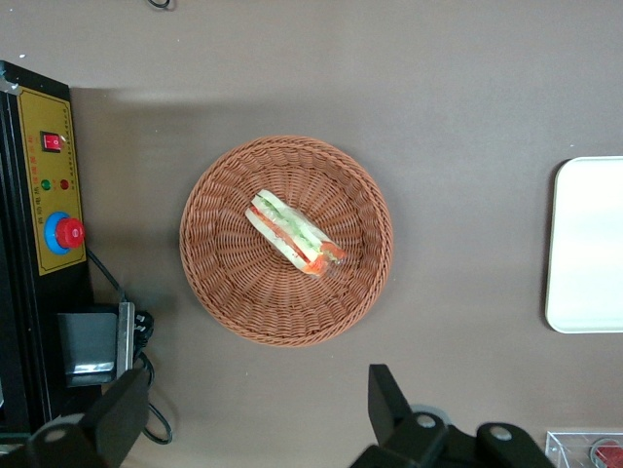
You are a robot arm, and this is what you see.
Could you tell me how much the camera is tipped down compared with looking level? Approximately 82°.
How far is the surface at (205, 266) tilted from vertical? Approximately 33°.
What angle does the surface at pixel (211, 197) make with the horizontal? Approximately 56°.
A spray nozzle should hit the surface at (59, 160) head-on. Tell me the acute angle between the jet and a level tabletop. Approximately 3°.
